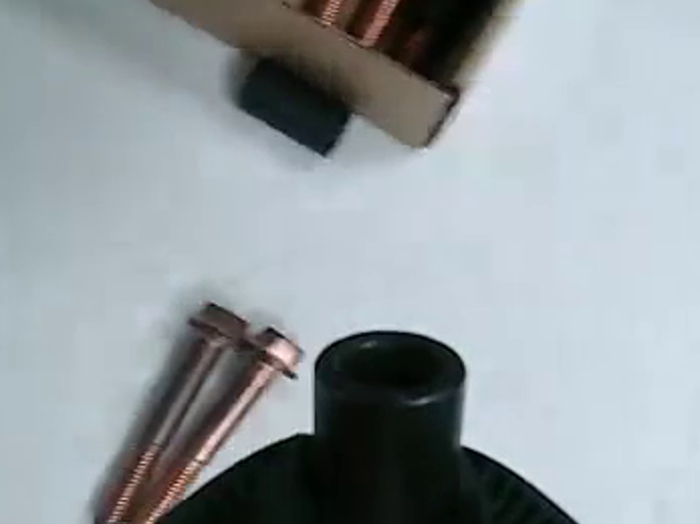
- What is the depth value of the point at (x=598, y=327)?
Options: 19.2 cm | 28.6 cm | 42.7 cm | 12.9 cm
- 28.6 cm
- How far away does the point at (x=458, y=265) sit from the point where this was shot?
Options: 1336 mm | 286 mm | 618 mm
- 286 mm
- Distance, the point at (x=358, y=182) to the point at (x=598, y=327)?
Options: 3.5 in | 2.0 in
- 3.5 in
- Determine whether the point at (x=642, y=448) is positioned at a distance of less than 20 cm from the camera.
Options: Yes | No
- No
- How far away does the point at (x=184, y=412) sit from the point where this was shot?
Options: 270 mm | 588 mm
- 270 mm
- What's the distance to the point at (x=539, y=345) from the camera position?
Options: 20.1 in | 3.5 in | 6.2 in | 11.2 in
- 11.2 in
